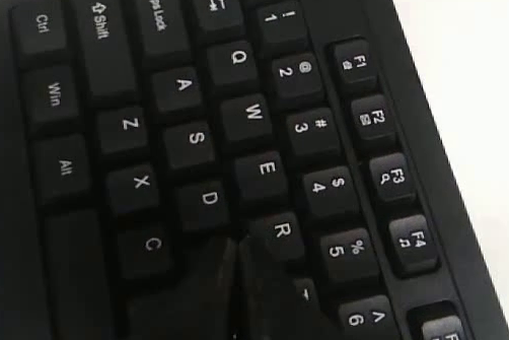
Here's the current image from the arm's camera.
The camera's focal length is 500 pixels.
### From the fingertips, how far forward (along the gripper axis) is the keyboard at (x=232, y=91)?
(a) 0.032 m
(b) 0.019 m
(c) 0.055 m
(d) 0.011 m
c

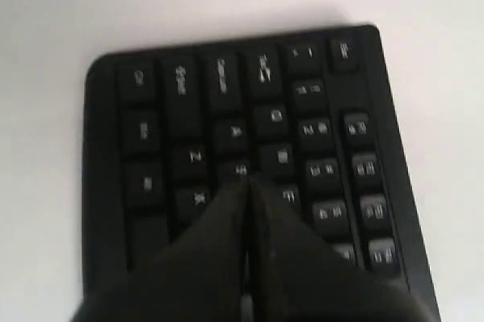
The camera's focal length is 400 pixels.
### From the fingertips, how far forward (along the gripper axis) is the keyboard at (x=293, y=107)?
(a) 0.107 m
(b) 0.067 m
b

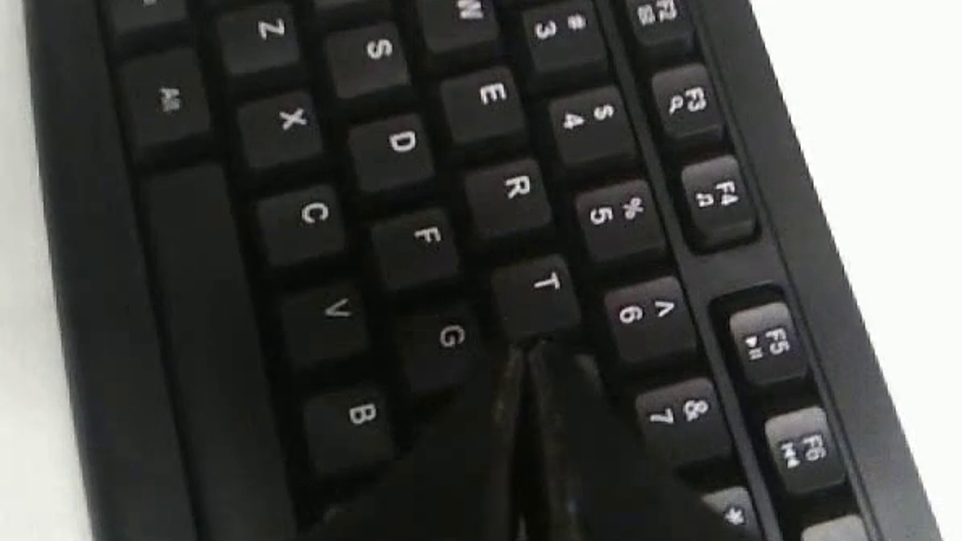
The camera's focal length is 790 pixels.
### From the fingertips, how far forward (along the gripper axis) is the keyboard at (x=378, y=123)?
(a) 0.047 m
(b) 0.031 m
a

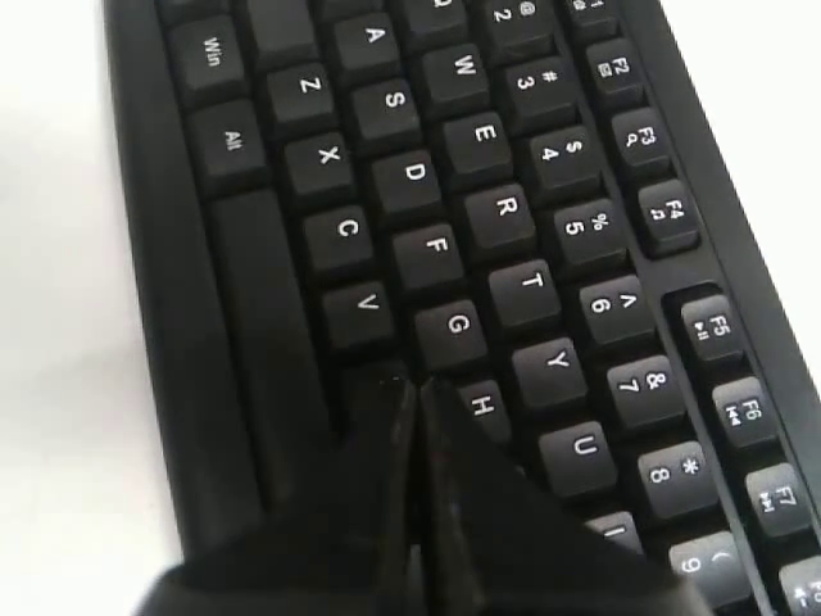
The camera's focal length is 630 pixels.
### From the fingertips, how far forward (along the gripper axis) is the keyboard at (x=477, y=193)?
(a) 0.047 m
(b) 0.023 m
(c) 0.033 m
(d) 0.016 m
a

